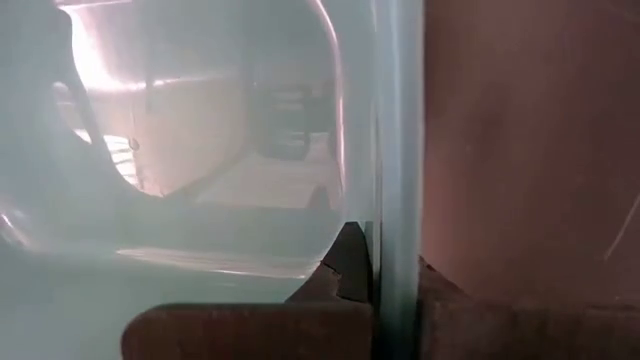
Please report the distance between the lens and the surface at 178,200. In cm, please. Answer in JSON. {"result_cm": 15.2}
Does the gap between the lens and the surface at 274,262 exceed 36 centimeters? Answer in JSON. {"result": false}
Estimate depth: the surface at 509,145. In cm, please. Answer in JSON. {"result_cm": 13.0}
